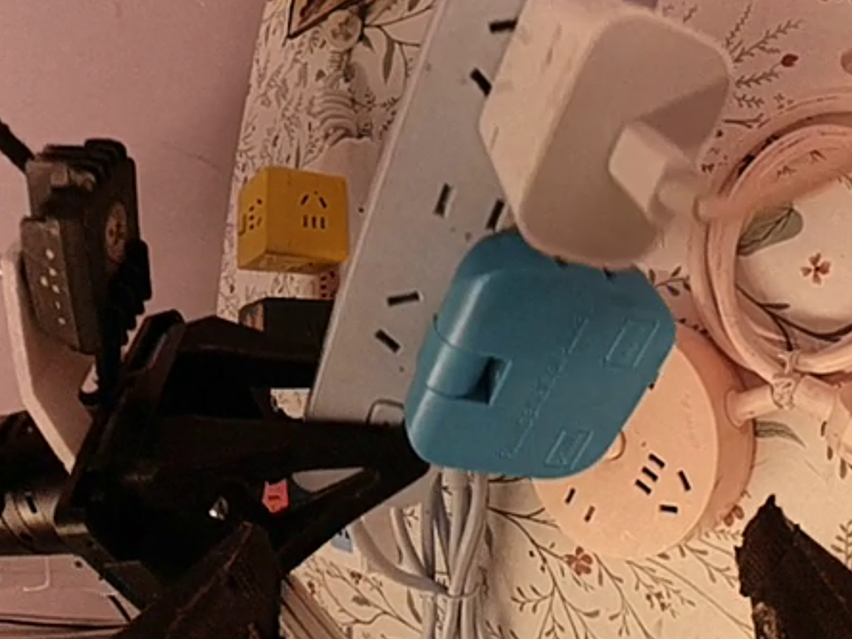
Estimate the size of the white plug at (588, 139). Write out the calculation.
Actual span ≈ 4.3 cm
Endpoints: (543, 252), (643, 8)
Span in the image = √((643 - 543)² + (252 - 8)²) = 264 px
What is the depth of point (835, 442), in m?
0.177
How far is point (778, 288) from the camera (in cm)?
23.5
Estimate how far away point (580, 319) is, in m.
0.148
